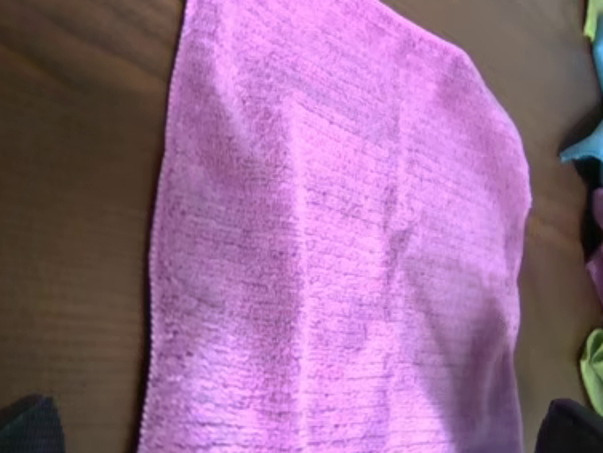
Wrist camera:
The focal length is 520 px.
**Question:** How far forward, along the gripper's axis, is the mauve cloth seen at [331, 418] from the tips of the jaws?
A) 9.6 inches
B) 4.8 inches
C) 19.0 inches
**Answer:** B) 4.8 inches

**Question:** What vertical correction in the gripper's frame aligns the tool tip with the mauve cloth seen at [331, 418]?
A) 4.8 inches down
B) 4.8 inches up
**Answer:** A) 4.8 inches down

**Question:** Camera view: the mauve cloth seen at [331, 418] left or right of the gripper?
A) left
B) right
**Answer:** B) right

